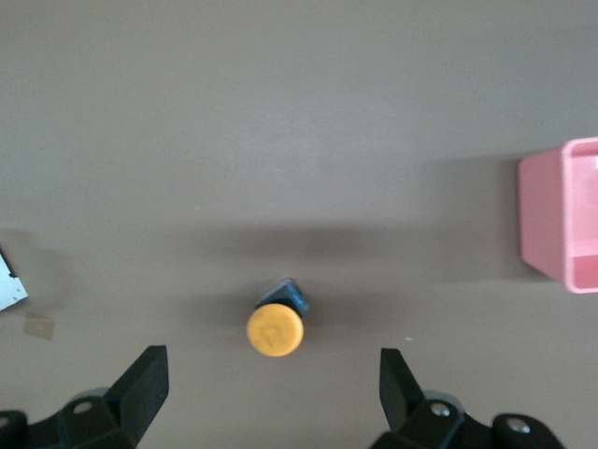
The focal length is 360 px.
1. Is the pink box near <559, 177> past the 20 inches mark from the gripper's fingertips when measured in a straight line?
No
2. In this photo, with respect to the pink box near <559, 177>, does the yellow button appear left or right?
Left
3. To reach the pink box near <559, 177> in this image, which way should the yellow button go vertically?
Up
